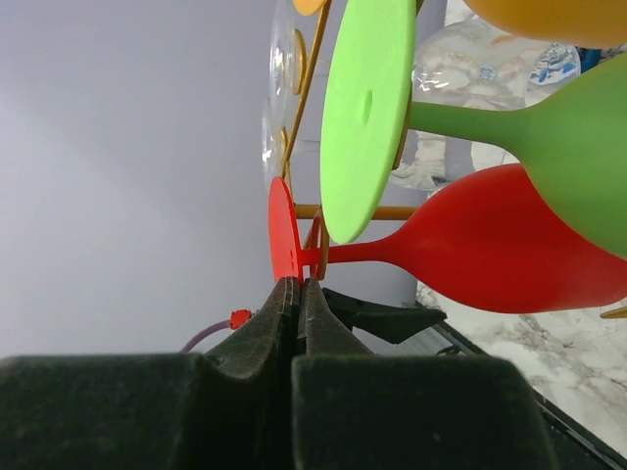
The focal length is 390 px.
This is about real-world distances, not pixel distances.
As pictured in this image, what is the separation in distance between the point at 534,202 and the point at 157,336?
29.10 inches

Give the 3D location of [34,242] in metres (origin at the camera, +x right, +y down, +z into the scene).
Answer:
(-0.497, 0.008, 0.669)

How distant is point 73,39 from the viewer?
0.624m

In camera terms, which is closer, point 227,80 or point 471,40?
point 471,40

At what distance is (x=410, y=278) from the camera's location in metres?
0.837

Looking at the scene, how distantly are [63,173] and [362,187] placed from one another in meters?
0.732

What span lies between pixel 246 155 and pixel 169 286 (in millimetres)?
289

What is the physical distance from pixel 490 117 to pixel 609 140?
0.030 metres

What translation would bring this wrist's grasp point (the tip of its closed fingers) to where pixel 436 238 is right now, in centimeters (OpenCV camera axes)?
(6.0, -1.9, 2.3)

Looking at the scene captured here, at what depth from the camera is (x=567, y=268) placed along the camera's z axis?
0.540ft

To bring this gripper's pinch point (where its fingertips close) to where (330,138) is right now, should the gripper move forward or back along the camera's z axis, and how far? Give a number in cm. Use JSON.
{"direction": "back", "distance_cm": 2.3}

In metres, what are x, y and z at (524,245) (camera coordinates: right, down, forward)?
(0.089, 0.003, 0.163)

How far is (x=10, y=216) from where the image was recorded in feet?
2.141

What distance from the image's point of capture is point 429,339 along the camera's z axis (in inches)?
28.87

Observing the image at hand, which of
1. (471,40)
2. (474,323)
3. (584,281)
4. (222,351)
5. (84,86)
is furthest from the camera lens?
(84,86)

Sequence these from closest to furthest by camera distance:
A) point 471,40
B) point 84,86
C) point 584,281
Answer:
point 584,281 < point 471,40 < point 84,86

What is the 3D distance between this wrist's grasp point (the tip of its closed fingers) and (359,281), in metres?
0.674

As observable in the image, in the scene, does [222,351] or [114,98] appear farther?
[114,98]

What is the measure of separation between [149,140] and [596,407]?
2.425ft

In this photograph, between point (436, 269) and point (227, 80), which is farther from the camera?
point (227, 80)

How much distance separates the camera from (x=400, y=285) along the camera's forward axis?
834 mm

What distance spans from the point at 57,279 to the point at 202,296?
25.7 cm

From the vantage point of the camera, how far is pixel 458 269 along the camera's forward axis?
171mm

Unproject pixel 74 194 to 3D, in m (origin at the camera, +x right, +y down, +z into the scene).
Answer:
(-0.424, -0.076, 0.667)

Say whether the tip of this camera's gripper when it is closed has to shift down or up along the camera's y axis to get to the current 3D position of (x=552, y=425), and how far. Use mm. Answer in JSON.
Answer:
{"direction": "down", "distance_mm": 203}

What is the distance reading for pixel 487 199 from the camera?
0.558 ft

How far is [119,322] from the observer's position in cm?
72.6
